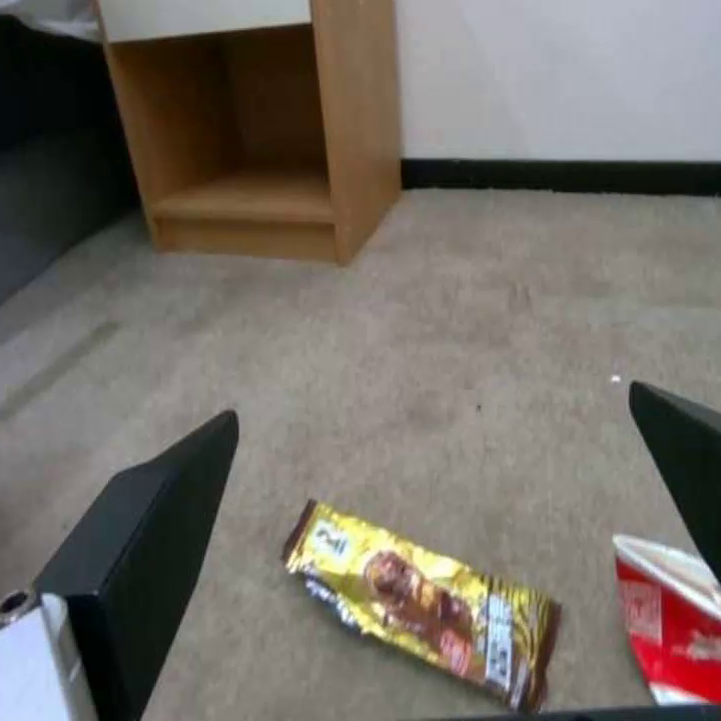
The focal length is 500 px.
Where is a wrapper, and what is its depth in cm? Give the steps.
Position in the image: (422, 603)
Edge pixels: (292, 532), (547, 661)
Size in the image = sqrt((547 - 292)^2 + (661 - 532)^2) = 286 px
Physical size: about 20.2 cm
Depth = focal length * physical size / size in the image = 500 * 20.2 / 286 = 35.3 cm
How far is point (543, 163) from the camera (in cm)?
95.7
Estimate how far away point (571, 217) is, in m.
0.87
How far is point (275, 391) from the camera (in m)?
0.58
